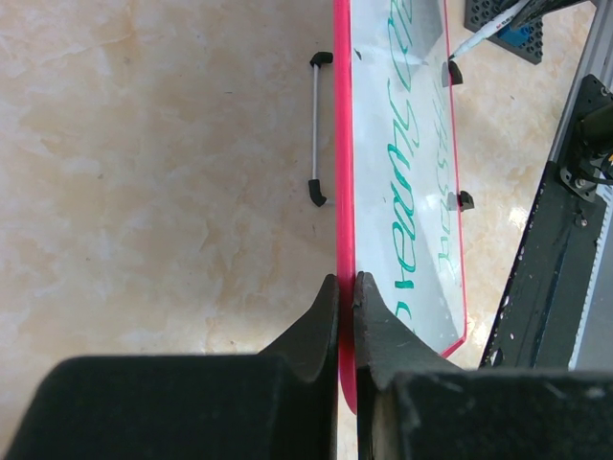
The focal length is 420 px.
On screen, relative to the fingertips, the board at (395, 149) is higher.
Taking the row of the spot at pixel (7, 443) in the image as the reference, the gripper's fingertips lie above it.
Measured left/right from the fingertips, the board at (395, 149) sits 2.2cm right.
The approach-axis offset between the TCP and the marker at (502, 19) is 27.3cm.
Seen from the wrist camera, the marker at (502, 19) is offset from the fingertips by 12.6cm right.
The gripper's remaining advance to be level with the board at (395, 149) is 8.3cm.
